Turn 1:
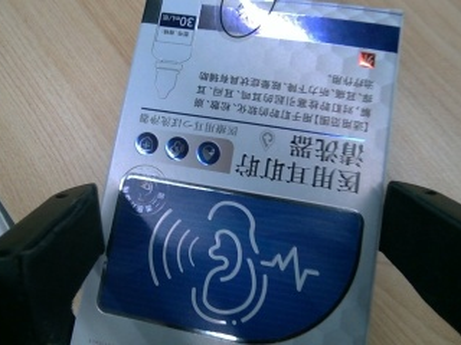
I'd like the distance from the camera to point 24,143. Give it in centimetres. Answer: 13.9
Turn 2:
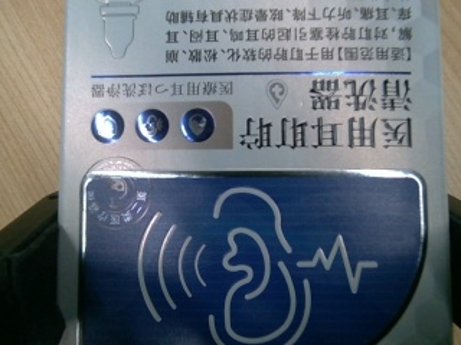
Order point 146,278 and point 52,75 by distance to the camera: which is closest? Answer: point 146,278
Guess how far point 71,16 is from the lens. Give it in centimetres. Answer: 7.2
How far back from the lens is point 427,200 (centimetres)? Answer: 7.1
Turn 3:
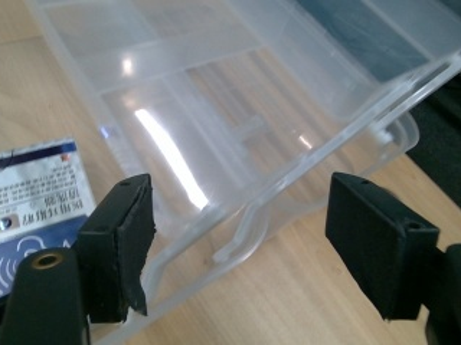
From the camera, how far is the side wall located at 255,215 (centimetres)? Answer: 28.5
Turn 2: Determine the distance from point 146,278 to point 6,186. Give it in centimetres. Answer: 7.2
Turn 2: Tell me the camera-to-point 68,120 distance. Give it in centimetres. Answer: 7.0
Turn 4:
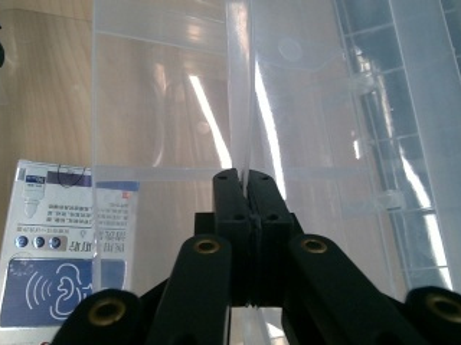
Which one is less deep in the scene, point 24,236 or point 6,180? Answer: point 24,236
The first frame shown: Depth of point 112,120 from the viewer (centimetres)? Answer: 13.9
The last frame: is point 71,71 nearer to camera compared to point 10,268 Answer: No
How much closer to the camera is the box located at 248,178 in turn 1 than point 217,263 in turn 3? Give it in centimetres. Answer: 16.0
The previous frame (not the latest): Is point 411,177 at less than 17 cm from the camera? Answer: No
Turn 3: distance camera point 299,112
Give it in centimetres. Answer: 36.4
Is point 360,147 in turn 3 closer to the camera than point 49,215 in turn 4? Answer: No
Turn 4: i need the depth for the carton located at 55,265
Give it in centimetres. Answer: 20.9
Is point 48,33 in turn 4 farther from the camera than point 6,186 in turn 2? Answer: Yes
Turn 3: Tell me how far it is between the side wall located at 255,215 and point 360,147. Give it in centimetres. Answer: 16.5
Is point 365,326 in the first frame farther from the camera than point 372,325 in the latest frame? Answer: Yes
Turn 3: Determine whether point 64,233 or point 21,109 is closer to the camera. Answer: point 64,233
